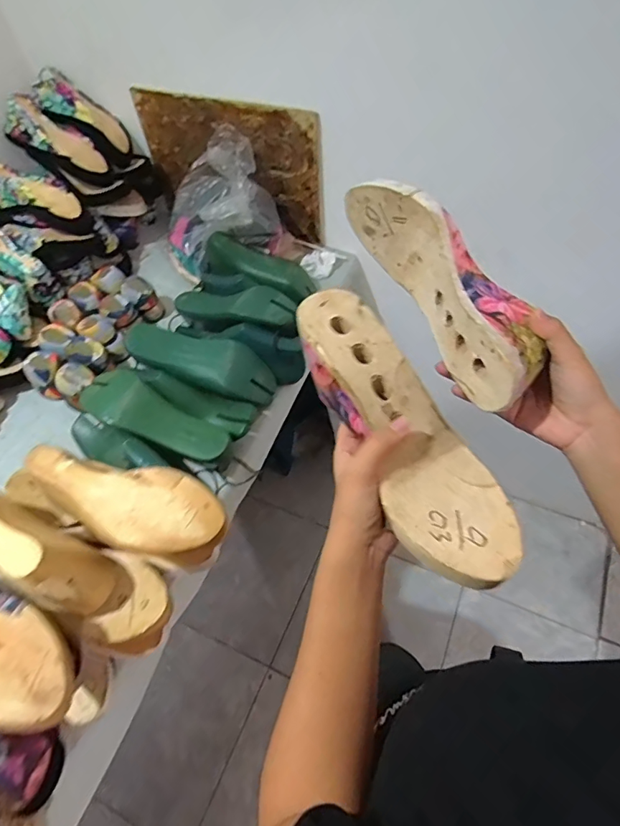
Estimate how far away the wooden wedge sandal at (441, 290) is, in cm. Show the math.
Endpoints: (370, 182), (517, 400)
True span ~ 23.0 cm
Apparent span = sqrt((517 - 370)**2 + (400 - 182)**2) = 263 px
Focal length ~ 470 px
Distance = focal length * true span / apparent span = 470 * 23.0 / 263 = 41.1 cm
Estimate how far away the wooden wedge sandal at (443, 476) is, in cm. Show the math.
Endpoints: (300, 305), (500, 583)
True span ~ 25.6 cm
Apparent span = sqrt((500 - 300)**2 + (583 - 305)**2) = 342 px
Distance = focal length * true span / apparent span = 470 * 25.6 / 342 = 35.2 cm
